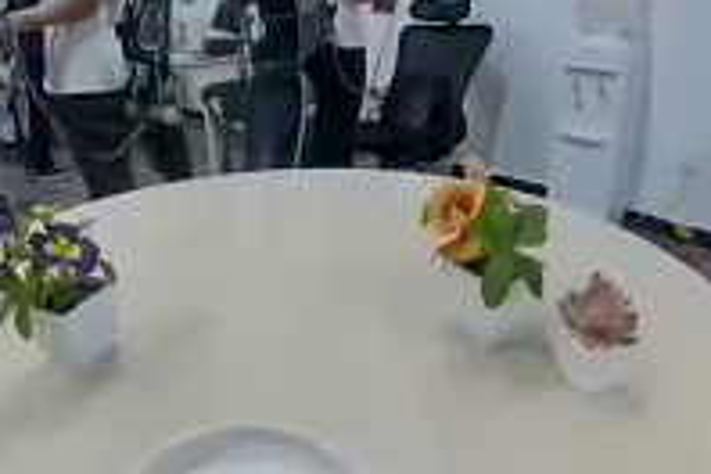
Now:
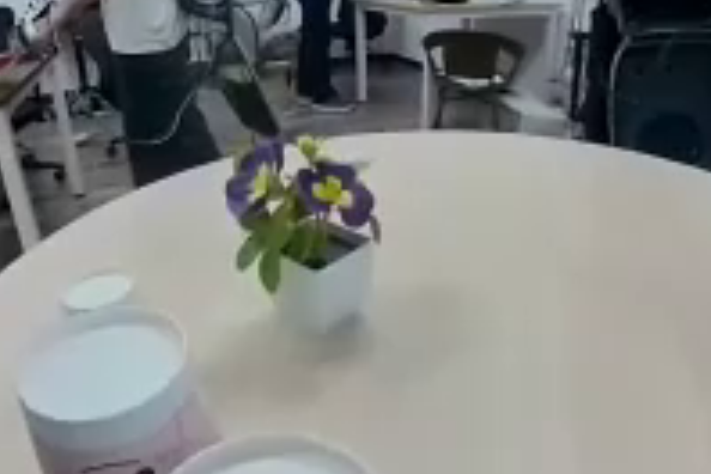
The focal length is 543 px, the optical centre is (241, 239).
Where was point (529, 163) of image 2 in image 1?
[272, 194]
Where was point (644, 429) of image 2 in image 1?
[351, 387]
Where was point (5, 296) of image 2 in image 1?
out of view
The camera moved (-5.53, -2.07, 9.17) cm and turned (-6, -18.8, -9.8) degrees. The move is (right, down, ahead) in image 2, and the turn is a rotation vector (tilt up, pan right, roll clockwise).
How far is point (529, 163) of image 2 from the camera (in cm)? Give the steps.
Same point in image 1: (272, 194)
Lens distortion: too large to triangulate
Estimated depth ≈ 68.7 cm
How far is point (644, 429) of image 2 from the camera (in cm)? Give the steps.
Same point in image 1: (351, 387)
Lens distortion: too large to triangulate
Estimated depth ≈ 29.0 cm
